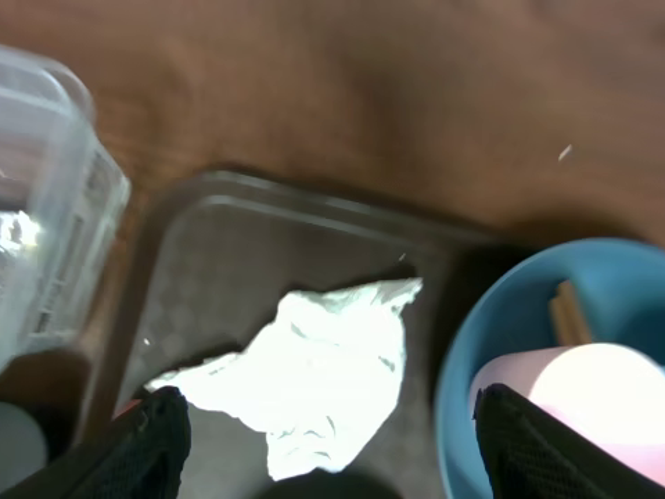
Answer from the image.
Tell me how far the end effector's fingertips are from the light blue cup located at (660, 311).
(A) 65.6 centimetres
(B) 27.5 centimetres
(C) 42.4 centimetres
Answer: B
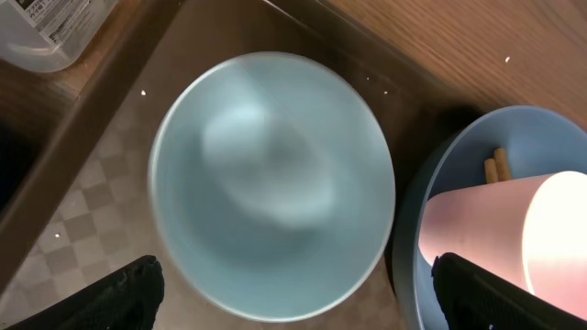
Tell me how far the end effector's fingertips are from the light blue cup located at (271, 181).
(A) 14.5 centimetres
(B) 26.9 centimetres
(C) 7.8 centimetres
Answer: C
